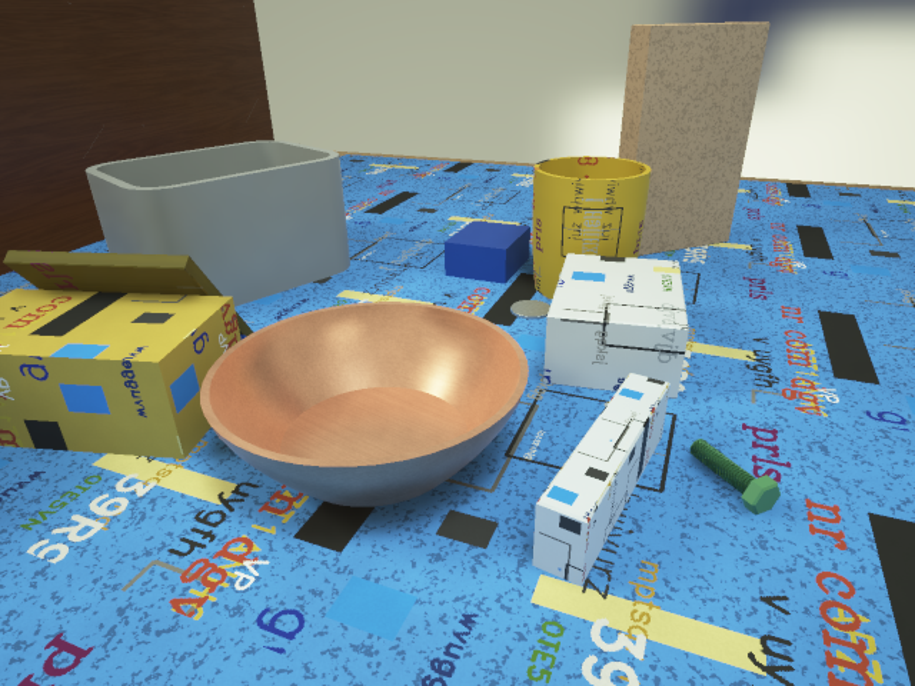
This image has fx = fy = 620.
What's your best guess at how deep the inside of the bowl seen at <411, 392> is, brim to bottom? approx. 3.4 centimetres
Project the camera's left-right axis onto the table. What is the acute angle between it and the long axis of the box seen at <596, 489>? approx. 58 degrees
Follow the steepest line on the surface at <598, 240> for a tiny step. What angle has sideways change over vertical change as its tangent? approx. 2 degrees
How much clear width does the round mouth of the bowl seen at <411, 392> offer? approx. 12.0 centimetres
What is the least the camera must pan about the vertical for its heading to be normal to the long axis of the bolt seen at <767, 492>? approx. 66 degrees
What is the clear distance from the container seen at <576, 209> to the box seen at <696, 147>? approx. 3.2 centimetres
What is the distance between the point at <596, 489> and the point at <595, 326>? approx. 10.7 centimetres
